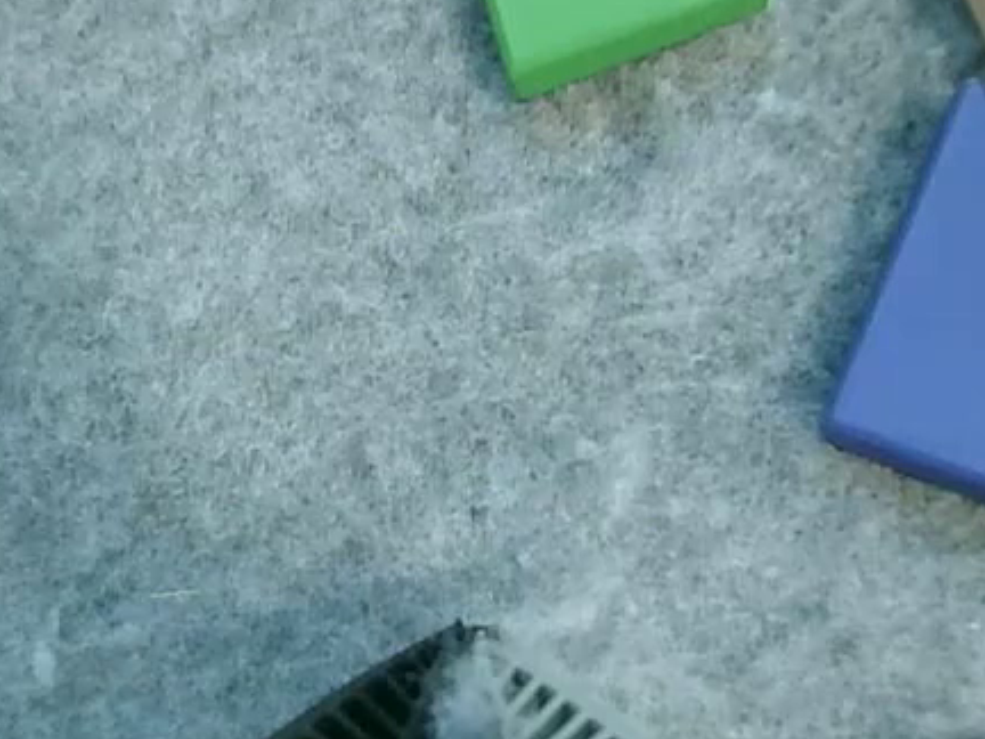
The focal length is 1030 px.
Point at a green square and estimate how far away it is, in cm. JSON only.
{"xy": [612, 7], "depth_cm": 13.2}
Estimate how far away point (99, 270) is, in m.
0.15
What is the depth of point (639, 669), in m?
0.13
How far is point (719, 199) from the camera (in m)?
0.14
